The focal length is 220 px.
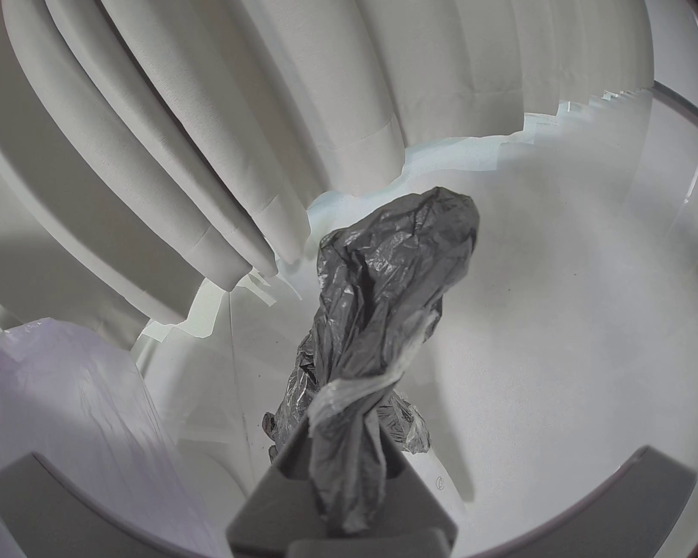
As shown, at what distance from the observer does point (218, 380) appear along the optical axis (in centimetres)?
23.7

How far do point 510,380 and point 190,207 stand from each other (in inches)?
13.53

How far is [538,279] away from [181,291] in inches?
17.95

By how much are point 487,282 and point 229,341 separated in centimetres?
31.7

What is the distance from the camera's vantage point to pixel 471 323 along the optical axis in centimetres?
18.8

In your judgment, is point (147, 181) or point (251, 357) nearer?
point (147, 181)

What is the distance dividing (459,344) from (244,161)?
10.09 inches

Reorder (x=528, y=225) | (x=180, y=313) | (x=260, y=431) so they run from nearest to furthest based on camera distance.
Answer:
(x=260, y=431) < (x=528, y=225) < (x=180, y=313)

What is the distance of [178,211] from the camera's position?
193 millimetres

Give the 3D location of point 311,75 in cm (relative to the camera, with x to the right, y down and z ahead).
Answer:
(-3.8, -22.3, 18.8)

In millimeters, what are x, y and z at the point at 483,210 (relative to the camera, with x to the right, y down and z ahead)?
(177, -89, 259)

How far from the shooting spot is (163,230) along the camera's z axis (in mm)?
198

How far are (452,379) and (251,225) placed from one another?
0.808ft

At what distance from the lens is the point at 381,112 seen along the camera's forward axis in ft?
0.794

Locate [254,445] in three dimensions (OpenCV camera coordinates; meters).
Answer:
(-0.093, 0.168, 0.179)

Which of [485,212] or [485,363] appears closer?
[485,363]

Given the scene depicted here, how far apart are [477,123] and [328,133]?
0.263m

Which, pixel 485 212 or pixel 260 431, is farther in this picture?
pixel 485 212

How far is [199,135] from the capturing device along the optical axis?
0.145 metres

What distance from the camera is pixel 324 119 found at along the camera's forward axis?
230 millimetres

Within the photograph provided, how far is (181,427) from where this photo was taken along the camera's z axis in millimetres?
210

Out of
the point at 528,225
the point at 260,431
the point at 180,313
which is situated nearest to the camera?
the point at 260,431

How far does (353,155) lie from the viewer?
10.59 inches
